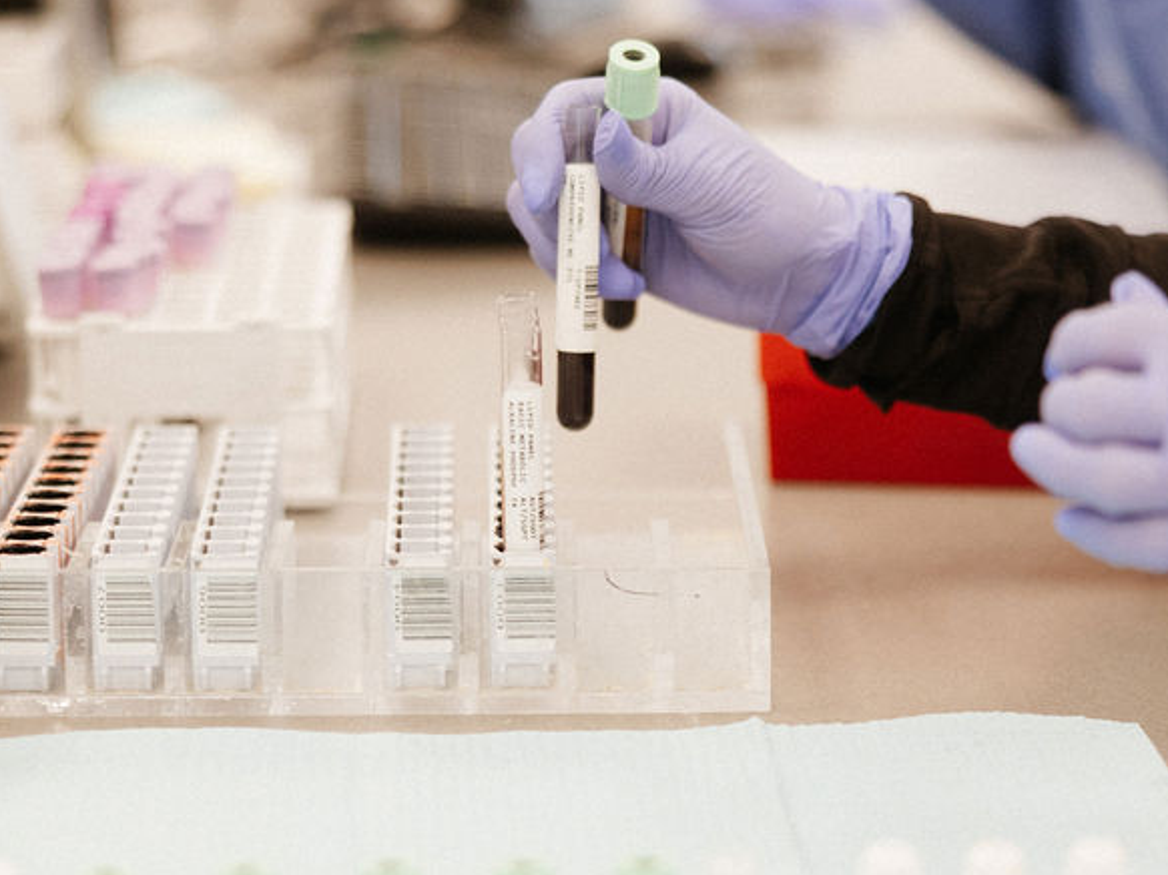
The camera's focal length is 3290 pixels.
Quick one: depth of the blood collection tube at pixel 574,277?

1.036 metres.

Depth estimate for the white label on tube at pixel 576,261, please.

1.035 metres.

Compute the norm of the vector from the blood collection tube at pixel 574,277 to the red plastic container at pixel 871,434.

0.211 metres.

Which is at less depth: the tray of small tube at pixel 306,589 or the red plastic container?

The tray of small tube.

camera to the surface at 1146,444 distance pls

0.922 metres.

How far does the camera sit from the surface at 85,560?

1.027 metres.

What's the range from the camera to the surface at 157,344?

1.161 metres.

